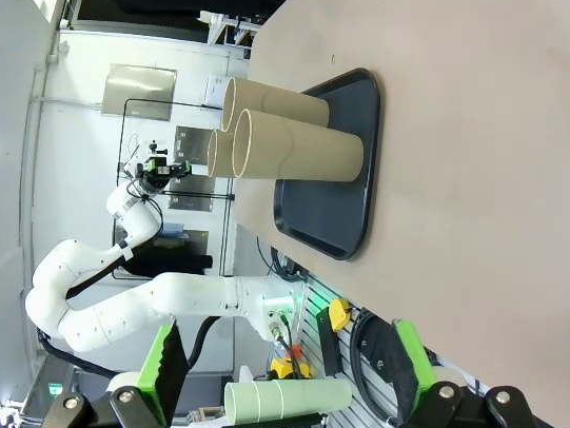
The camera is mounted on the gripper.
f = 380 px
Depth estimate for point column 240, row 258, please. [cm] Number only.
429.3
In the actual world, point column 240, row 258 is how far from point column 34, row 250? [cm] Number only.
246.6
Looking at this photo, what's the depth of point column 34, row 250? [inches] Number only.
148.3
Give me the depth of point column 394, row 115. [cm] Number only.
43.5
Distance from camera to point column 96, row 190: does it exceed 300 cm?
Yes.
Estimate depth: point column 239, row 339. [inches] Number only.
168.3
